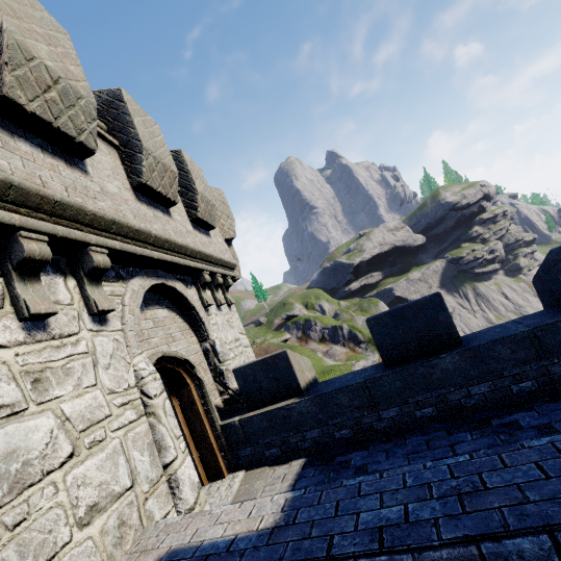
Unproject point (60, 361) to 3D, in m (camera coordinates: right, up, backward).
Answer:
(-2.39, -0.89, -3.51)

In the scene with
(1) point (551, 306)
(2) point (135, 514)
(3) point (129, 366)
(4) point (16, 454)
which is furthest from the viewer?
(1) point (551, 306)

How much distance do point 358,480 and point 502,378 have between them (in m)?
3.68

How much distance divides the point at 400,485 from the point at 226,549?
155 cm

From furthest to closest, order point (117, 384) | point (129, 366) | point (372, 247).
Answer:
1. point (372, 247)
2. point (129, 366)
3. point (117, 384)

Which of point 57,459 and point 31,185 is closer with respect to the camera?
point 57,459

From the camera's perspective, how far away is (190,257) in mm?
7651

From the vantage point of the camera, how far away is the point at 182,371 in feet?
22.1

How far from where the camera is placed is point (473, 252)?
75.7 m

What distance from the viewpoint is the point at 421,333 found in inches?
233

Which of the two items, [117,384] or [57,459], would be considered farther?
[117,384]

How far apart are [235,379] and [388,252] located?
74787mm

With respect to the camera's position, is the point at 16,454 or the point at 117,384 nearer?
the point at 16,454

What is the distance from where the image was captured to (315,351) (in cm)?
5259

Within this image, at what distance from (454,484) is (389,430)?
3636 mm

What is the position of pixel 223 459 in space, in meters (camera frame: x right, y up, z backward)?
(-1.20, -3.77, -6.76)

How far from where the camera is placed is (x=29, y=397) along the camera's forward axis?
118 inches

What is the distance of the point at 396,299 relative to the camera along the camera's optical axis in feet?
238

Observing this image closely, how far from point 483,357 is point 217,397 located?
5342mm

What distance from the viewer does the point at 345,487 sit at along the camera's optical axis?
292 cm

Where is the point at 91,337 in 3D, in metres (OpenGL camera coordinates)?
(-2.39, -0.73, -4.10)

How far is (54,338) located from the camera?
3.57 meters

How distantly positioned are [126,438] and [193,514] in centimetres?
120
